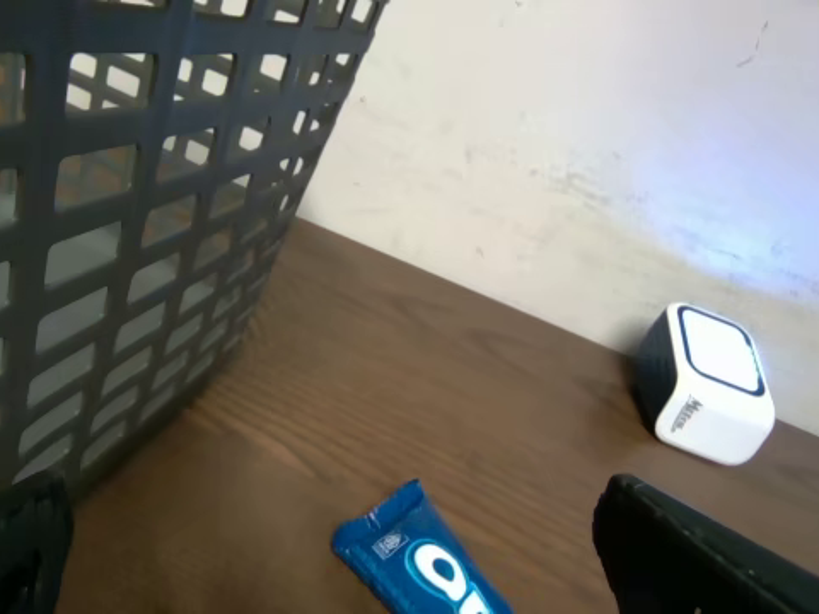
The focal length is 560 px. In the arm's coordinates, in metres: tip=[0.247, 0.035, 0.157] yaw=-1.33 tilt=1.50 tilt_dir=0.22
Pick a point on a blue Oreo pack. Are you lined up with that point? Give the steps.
Blue Oreo pack: at (396, 544)
Going straight down, the gripper lands: below the image
Gap right in the image ≈ 0.084 m
Gap up in the image ≈ 0.111 m
Image right, in the arm's axes = (cos(yaw), sin(yaw)) = (cos(-1.33), sin(-1.33)) = (0.238, -0.971)
Image up, in the arm's axes = (-sin(yaw), cos(yaw)) = (0.971, 0.238)
Move = gap right × image right + gap up × image up = 0.084 × (0.238, -0.971) + 0.111 × (0.971, 0.238) = (0.128, -0.055) m
New position = tip + move = (0.247, 0.035) + (0.128, -0.055) = (0.375, -0.020) m
Length of the move = √(0.128² + (-0.055)²) = 0.139 m
Lined up (within 0.02 m)? 0.139 ≥ 0.02, so no
